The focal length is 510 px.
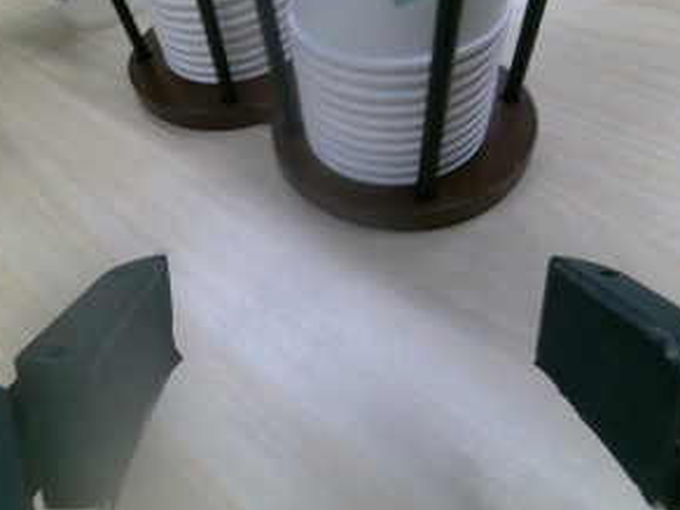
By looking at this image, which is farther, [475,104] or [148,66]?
[148,66]

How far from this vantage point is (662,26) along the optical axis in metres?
0.251

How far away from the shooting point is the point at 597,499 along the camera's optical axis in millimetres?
136

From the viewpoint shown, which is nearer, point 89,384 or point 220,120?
point 89,384

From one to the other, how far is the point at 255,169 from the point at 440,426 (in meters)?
0.127

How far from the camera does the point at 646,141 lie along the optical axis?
0.208 metres

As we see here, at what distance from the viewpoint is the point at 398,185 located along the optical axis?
0.615 ft

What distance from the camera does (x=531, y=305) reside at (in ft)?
0.558

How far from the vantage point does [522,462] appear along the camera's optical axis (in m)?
0.143

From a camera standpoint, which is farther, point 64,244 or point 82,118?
point 82,118

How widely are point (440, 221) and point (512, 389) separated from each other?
63 millimetres

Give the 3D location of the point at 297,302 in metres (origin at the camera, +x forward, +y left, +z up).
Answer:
(0.177, 0.015, -0.017)

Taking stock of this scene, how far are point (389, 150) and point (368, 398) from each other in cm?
8.2

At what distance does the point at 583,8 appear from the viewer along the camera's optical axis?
0.267 metres

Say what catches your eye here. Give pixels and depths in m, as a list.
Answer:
- cup holder (400, 202): 0.184 m

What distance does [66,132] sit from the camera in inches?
9.54

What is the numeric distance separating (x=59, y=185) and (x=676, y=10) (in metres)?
0.307

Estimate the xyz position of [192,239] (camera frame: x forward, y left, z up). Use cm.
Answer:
(19.6, 5.8, 0.6)
